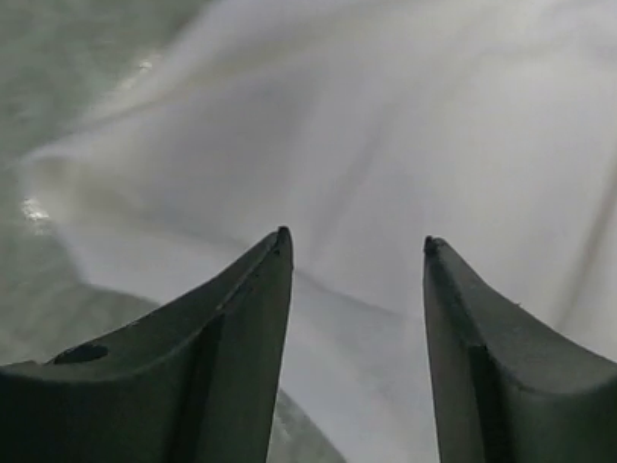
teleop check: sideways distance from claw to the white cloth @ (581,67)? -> Around 9.5 cm to the right.
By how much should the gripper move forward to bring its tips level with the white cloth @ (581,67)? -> 12.9 cm.
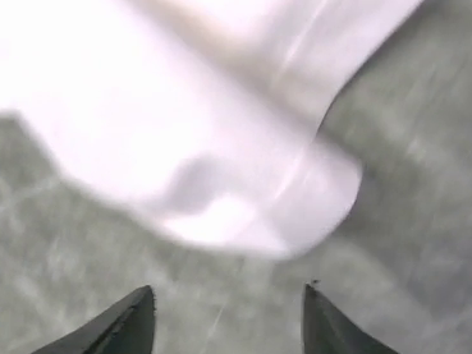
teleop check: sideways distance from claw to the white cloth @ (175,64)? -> Around 2.0 cm to the left.
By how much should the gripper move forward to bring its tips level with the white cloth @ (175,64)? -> 8.5 cm.
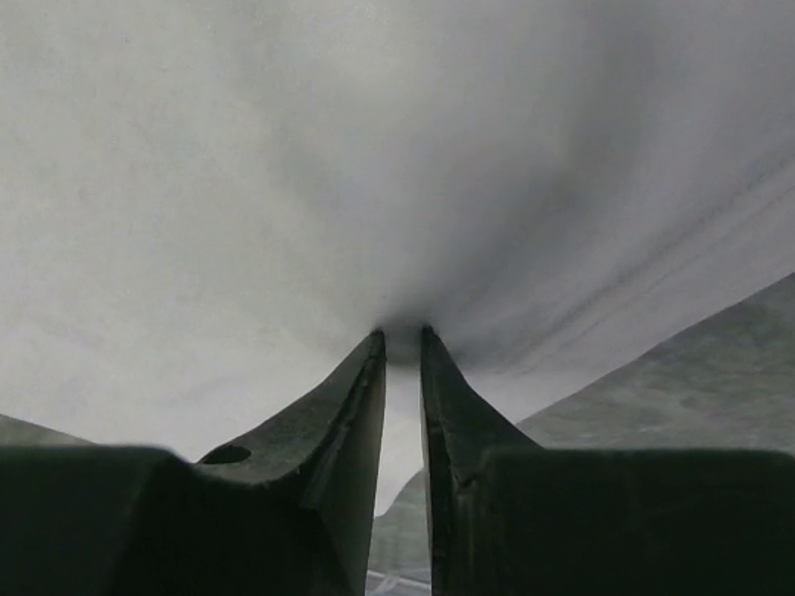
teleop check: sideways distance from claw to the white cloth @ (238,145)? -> Around 2.8 cm to the left.
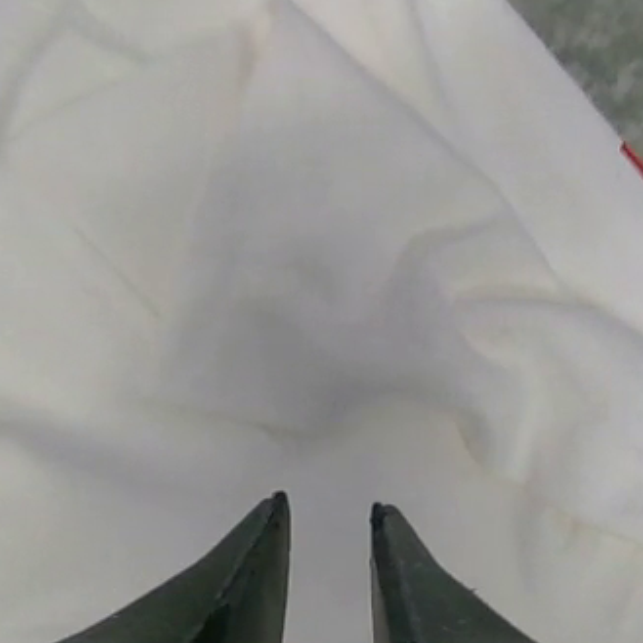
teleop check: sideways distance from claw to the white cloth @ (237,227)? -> Around 2.8 cm to the left.
